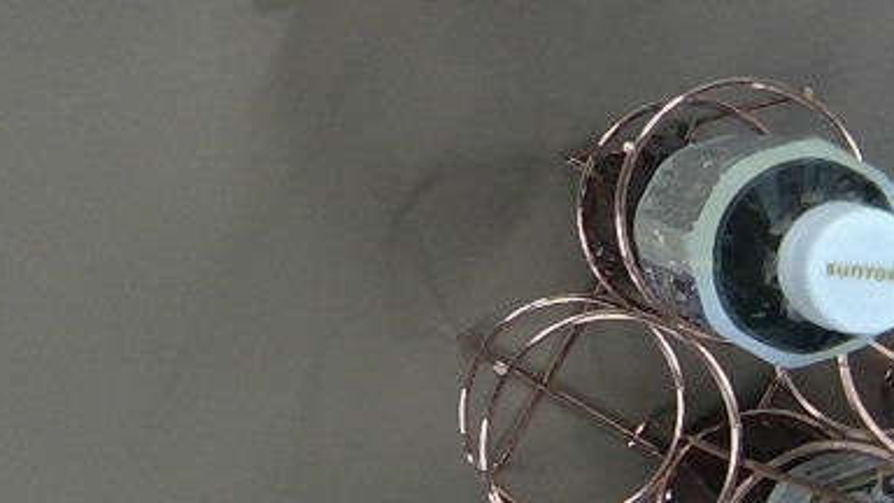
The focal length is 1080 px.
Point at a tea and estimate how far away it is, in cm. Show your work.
Location: (790, 252)
Edges: (732, 340), (831, 143)
Size in pixels = sqrt((831 - 732)^2 + (340 - 143)^2) = 220 px
Physical size: about 6.4 cm
Depth = focal length * physical size / size in pixels = 1080 * 6.4 / 220 = 31.4 cm
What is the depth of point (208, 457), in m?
0.437
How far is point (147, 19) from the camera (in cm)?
44.1
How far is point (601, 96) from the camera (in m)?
0.454
